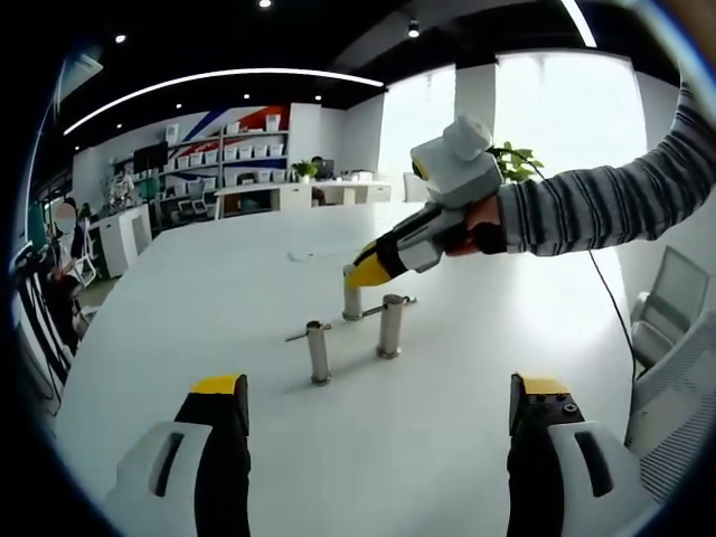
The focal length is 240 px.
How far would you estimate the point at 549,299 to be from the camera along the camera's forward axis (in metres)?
0.36

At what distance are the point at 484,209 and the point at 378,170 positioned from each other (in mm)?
4504

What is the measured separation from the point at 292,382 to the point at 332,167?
389.0 centimetres

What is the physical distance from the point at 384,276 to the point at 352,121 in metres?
5.64

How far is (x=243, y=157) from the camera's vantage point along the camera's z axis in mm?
3821

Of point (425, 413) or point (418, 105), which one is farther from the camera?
point (418, 105)

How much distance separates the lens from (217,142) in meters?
3.58

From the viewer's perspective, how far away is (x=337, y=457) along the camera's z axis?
13.0 cm

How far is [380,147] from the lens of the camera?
13.330ft

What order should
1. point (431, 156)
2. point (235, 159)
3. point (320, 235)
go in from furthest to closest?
point (235, 159) > point (320, 235) > point (431, 156)

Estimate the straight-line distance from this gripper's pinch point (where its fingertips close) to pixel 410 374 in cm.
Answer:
10.8

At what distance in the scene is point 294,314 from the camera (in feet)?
0.95

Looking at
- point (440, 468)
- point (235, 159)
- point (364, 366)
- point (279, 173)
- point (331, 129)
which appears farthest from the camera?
point (331, 129)

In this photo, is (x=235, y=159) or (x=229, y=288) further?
(x=235, y=159)

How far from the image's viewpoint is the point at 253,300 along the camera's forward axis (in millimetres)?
308

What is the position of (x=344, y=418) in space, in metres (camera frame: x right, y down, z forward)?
(-0.023, 0.115, 0.162)

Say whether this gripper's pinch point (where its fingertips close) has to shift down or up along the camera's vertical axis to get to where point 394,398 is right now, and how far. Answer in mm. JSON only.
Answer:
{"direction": "down", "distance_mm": 49}

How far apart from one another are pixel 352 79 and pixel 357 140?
1612mm

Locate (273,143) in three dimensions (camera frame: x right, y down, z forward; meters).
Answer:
(-2.129, -2.769, 4.196)

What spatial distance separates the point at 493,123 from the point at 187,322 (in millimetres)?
2974

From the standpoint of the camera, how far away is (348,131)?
4.85 metres

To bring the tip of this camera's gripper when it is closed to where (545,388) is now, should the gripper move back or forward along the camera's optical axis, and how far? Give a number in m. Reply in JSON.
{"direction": "back", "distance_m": 0.042}

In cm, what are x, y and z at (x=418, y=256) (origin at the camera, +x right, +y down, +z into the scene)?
(4.1, -1.5, 21.0)

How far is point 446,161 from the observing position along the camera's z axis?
6.95 inches

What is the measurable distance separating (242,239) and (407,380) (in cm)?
55.8

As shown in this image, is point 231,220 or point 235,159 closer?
point 231,220

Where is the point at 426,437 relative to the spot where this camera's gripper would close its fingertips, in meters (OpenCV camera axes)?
(0.037, 0.067, 0.032)
